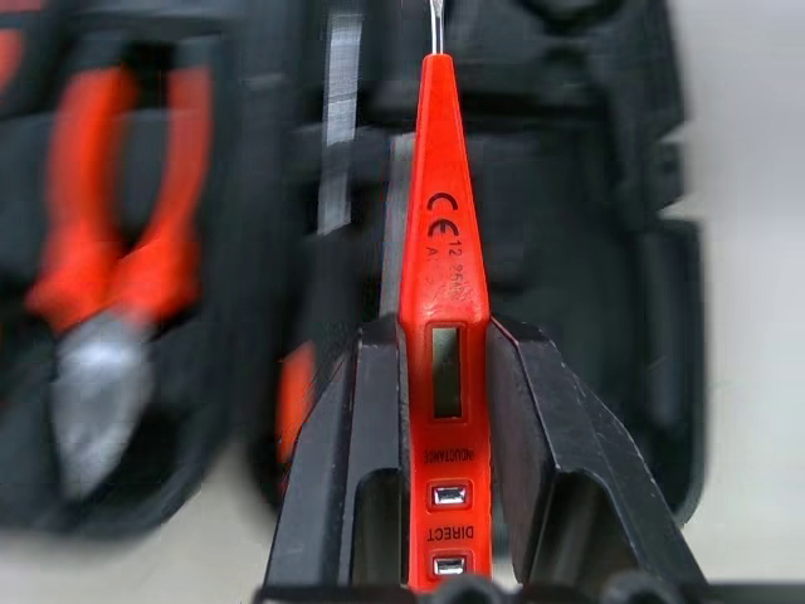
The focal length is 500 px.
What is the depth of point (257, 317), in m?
0.148
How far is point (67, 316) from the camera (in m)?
0.150
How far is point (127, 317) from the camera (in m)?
0.149
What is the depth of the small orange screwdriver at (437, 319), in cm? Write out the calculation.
Actual span ~ 1.7 cm
Endpoints: (399, 321), (490, 318)
Span in the image = sqrt((490 - 399)**2 + (321 - 318)**2) = 91 px
Depth = focal length * actual span / span in the image = 500 * 1.7 / 91 = 9.3 cm
